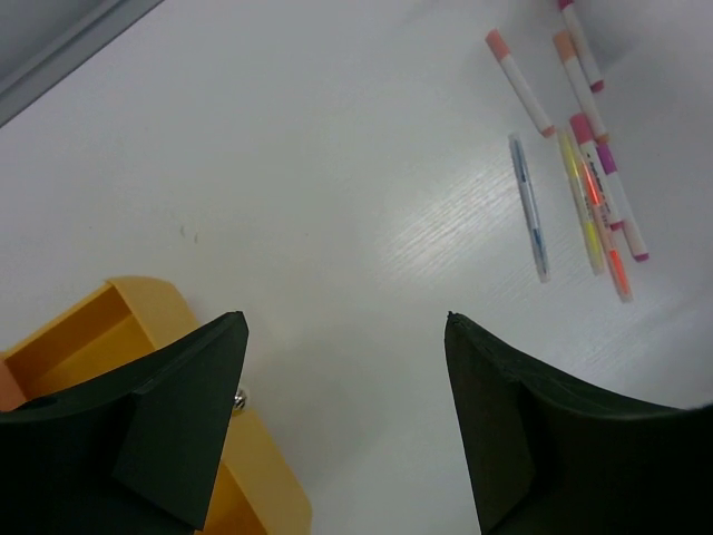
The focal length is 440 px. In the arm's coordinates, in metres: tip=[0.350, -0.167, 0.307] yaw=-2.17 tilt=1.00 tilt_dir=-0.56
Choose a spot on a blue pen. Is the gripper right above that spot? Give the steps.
Blue pen: pixel (516, 147)
Where the gripper would land: (372, 323)
Error right in the image: about 0.149 m
Error up in the image: about 0.176 m
Image right, in the arm's axes = (cos(yaw), sin(yaw)) = (cos(-2.17), sin(-2.17)) = (-0.564, -0.826)
Image up, in the arm's axes = (-sin(yaw), cos(yaw)) = (0.826, -0.564)
Move = error right * image right + error up * image up = 0.149 * (-0.564, -0.826) + 0.176 * (0.826, -0.564) = (0.061, -0.222) m
New position = tip + move = (0.350, -0.167) + (0.061, -0.222) = (0.411, -0.389) m
Distance to move = sqrt(0.061^2 + (-0.222)^2) = 0.230 m
Lined up (within 0.02 m)? 0.230 >= 0.02, so no
